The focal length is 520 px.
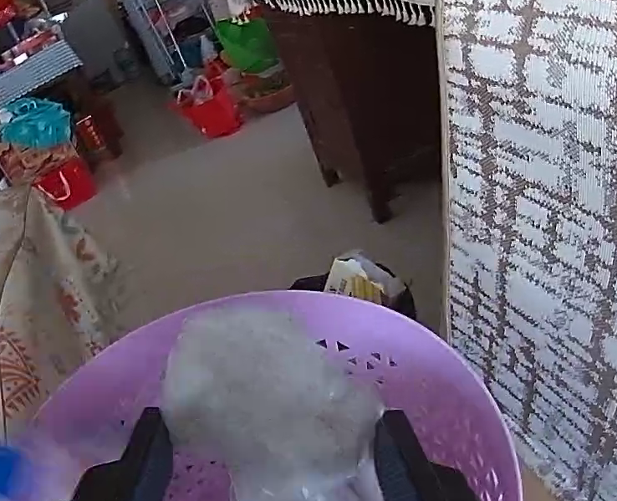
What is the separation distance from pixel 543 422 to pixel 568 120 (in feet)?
0.92

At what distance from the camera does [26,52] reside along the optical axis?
2453 millimetres

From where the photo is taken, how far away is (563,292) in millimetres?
354

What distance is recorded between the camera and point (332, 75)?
130.0cm

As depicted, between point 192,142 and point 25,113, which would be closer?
point 25,113

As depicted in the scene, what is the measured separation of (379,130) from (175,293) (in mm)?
827

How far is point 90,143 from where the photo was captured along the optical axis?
2.80 metres

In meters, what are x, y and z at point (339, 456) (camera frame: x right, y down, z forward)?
(0.009, 0.052, 0.124)

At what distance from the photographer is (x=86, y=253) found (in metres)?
0.62

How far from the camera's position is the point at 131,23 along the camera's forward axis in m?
3.70

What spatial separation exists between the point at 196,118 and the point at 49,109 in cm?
76.3

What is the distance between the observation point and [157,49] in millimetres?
3656

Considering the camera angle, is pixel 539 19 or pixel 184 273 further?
pixel 184 273

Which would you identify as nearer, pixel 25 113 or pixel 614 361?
pixel 614 361

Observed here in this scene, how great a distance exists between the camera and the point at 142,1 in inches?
134.61

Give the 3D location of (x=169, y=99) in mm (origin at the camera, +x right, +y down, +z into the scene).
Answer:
(-987, -1098, 3504)

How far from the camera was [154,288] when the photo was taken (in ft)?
5.59

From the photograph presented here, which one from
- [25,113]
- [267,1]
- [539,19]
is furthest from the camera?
[25,113]

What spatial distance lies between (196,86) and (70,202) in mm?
918

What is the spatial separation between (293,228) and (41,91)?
1.86 m

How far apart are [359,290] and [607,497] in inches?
22.94

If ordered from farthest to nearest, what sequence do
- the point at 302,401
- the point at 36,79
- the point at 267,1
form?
the point at 36,79 → the point at 267,1 → the point at 302,401

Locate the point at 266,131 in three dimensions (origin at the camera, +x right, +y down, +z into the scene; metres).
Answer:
(-0.202, -0.583, 2.469)
